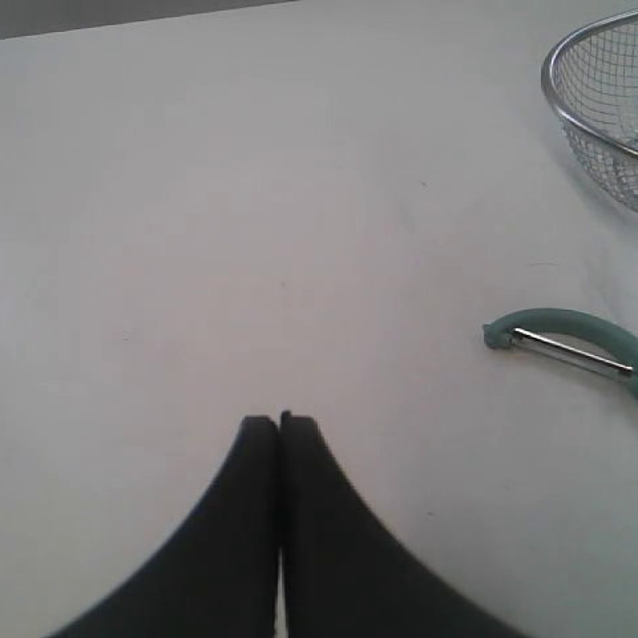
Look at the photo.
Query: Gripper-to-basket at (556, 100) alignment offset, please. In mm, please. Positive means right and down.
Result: (+146, -44)
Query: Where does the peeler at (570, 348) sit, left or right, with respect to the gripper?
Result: right
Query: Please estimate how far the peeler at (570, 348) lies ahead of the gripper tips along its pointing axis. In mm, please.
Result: 171
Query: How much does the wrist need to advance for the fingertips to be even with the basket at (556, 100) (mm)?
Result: 250
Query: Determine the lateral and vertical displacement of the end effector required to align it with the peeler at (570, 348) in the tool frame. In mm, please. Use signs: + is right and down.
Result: (+136, +59)
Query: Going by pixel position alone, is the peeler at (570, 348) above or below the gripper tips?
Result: above
